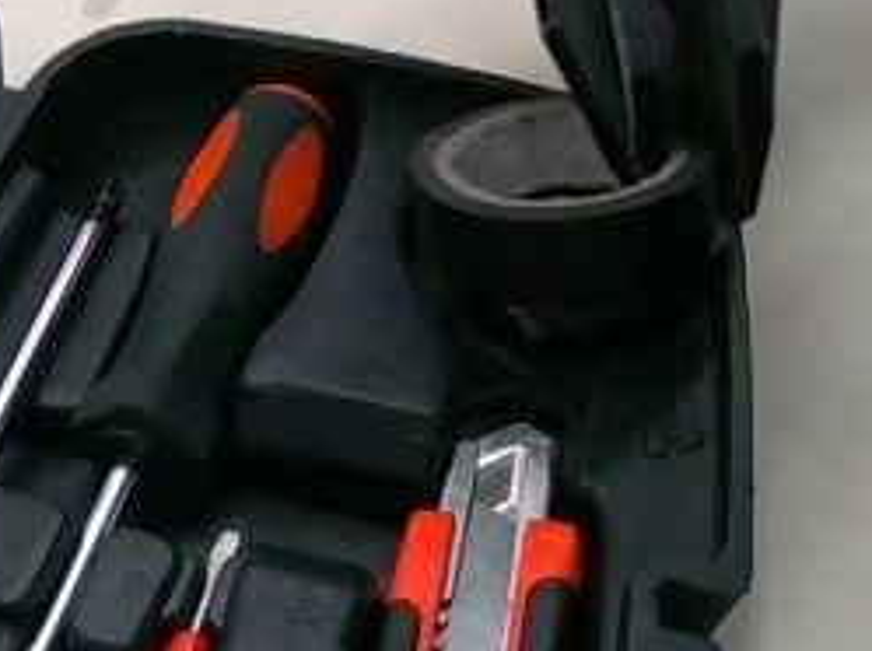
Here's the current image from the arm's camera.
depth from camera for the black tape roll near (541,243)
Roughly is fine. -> 226 mm.
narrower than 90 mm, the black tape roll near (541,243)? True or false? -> true
